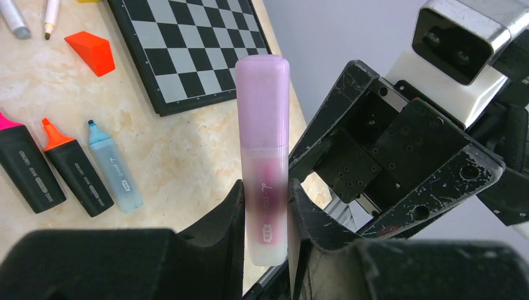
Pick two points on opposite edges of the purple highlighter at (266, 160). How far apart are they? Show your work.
Physical span ≈ 2.2 cm
Edges: (241, 160), (287, 160)
Span in pixels = 287 - 241 = 46 px
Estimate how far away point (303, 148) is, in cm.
18.3
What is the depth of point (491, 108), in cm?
20.3
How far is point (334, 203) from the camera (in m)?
0.67
